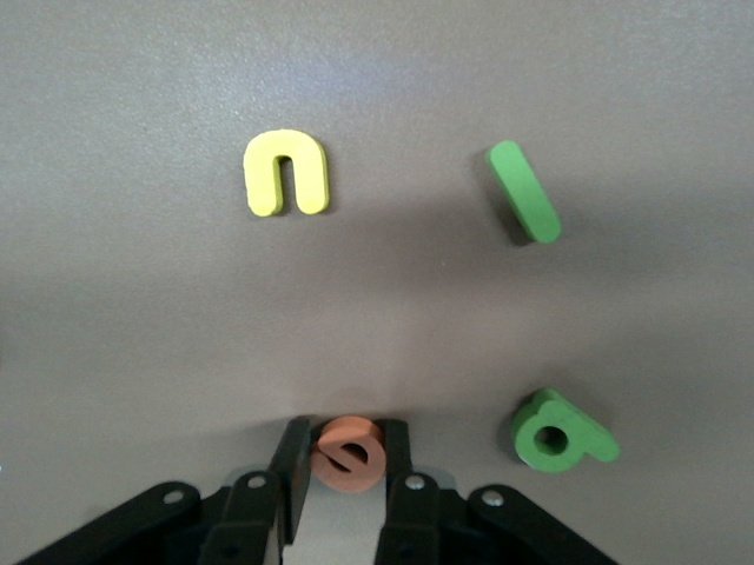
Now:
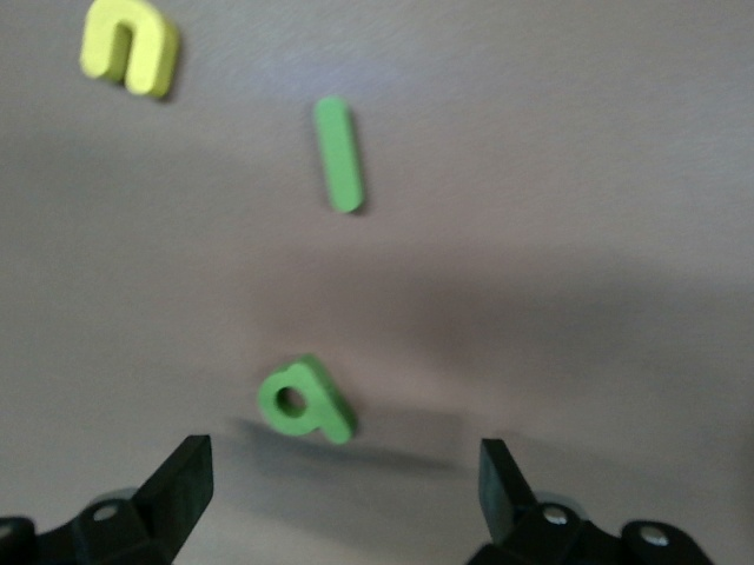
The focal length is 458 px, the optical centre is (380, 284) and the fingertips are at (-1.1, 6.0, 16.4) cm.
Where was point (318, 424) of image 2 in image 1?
[584, 450]
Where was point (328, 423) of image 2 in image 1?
[593, 445]
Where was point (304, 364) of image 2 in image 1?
[552, 399]
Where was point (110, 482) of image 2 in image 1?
out of view
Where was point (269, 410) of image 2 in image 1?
[533, 455]
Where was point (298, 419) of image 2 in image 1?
[564, 453]
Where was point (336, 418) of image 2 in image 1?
[600, 437]
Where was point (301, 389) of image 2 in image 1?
[557, 424]
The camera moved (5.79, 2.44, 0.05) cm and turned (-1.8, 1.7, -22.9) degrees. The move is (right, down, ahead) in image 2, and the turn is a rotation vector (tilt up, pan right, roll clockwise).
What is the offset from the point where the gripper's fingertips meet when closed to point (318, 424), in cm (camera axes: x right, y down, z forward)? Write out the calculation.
In image 1: (584, 450)
Lens distortion: small
Without the rotation = (584, 450) rotated by (1.8, -1.7, 22.9) degrees = (490, 494)
Shift in x = 490 − 318 = 172 px
Pixels from centre = 490 − 380 = 110 px
Depth = (focal length × move right − pixels from centre × move ahead) ÷ shift = (458 × 5.79 − 110 × 0.05) ÷ 172 = (2651.82 − 5.5) ÷ 172 = 2646.32 ÷ 172 = 15.4 cm
Right of the camera = (x − centre x) × depth ÷ focal length = (318 − 380) × 15.4 ÷ 458 = -2.1 cm
Down from the camera = (y − centre y) × depth ÷ focal length = (424 − 284) × 15.4 ÷ 458 = 4.7 cm
Offset = (right, down, depth) − fingertips = (-2.1, 4.7, 15.4) − (-1.1, 6.0, 16.4) = (-1.0, -1.3, -1.0) cm
Between the fingers? maybe
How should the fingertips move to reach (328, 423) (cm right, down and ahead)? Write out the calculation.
In image 1: (593, 445)
Lens distortion: small
Without the rotation = (593, 445) rotated by (1.8, -1.7, 22.9) degrees = (500, 493)
Shift in x = 500 − 328 = 172 px
Pixels from centre = 500 − 380 = 120 px
Depth = (focal length × move right − pixels from centre × move ahead) ÷ shift = (458 × 5.79 − 120 × 0.05) ÷ 172 = (2651.82 − 6) ÷ 172 = 2645.82 ÷ 172 = 15.4 cm
Right of the camera = (x − centre x) × depth ÷ focal length = (328 − 380) × 15.4 ÷ 458 = -1.7 cm
Down from the camera = (y − centre y) × depth ÷ focal length = (423 − 284) × 15.4 ÷ 458 = 4.7 cm
Offset = (right, down, depth) − fingertips = (-1.7, 4.7, 15.4) − (-1.1, 6.0, 16.4) = (-0.6, -1.3, -1.0) cm
Between the fingers? maybe
